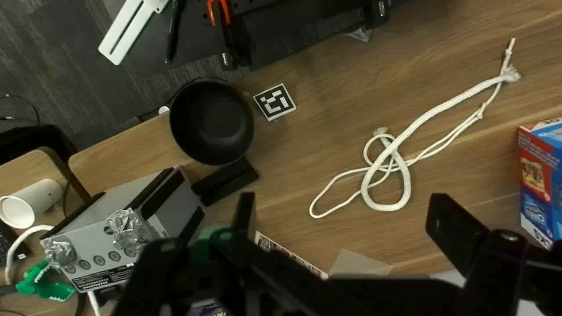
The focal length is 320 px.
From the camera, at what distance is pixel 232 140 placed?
701 mm

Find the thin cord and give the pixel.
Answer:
(326, 193)

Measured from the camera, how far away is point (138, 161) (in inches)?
30.25

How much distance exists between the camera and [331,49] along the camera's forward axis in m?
0.612

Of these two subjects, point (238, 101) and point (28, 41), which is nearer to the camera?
point (238, 101)

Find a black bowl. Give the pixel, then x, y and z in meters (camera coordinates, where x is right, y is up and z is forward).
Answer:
[213, 123], at (-0.151, 0.081, 0.700)

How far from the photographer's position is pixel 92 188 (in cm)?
81.8

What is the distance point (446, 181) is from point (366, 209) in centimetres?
17.9

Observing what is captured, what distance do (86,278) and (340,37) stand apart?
0.689m

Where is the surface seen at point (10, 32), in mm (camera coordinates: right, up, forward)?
(-1228, 578, 1456)

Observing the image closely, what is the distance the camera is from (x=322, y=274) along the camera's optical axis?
2.753 feet

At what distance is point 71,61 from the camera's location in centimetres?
148.9

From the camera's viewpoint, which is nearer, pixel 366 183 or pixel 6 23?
pixel 366 183

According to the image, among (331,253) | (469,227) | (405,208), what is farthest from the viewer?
(331,253)

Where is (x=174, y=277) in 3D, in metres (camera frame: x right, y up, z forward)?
(-0.032, -0.035, 0.096)

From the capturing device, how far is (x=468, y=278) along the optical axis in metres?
0.088

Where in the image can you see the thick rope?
(432, 112)

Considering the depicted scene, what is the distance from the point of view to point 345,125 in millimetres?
669

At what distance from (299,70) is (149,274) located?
586 millimetres

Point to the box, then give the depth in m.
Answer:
[538, 175], 0.600 m

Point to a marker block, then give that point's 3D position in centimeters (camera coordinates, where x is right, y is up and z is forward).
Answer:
(275, 102), at (-1.5, 11.7, 65.1)

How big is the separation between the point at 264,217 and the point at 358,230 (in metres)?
0.229
